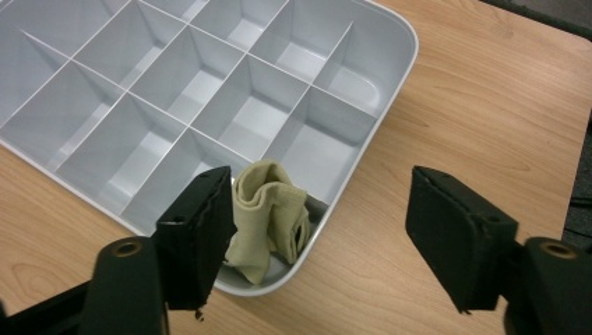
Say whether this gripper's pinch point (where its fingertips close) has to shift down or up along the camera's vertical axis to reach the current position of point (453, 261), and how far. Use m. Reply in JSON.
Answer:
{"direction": "down", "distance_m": 0.017}

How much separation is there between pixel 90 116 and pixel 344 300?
28.5 centimetres

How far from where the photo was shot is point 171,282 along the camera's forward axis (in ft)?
0.235

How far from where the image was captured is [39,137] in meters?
0.252

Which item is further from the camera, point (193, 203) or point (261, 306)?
point (261, 306)

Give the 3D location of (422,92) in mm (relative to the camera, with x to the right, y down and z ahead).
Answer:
(127, -75, 303)

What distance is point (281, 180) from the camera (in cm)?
19.4

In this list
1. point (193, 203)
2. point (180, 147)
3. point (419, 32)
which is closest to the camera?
point (193, 203)

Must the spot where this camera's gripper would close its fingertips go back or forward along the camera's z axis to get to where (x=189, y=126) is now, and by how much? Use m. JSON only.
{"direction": "forward", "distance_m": 0.115}

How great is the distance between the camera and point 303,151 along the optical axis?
27.8 centimetres

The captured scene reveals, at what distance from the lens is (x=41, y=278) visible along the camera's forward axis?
0.244m

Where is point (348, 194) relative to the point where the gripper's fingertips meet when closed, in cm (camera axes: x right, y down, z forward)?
(3.8, 1.8, 15.5)

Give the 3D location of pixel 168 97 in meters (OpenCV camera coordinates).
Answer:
(-0.120, -0.066, 0.285)

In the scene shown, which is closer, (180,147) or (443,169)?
(180,147)

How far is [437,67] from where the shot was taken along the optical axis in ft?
1.030

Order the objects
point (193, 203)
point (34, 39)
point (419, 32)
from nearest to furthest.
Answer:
1. point (193, 203)
2. point (34, 39)
3. point (419, 32)

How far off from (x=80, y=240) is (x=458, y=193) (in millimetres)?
290

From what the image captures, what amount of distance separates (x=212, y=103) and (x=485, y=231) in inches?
8.53

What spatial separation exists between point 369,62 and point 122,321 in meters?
0.293

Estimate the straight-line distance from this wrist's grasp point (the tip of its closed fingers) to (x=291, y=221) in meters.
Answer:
0.087

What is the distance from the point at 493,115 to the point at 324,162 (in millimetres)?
175

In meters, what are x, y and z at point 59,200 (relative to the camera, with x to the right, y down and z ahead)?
(-0.209, 0.029, 0.266)

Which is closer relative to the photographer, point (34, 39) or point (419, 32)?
point (34, 39)

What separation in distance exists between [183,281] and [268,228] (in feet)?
0.436

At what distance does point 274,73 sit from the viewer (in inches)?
10.06

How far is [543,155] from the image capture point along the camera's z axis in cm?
27.9

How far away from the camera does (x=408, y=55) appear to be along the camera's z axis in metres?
0.244
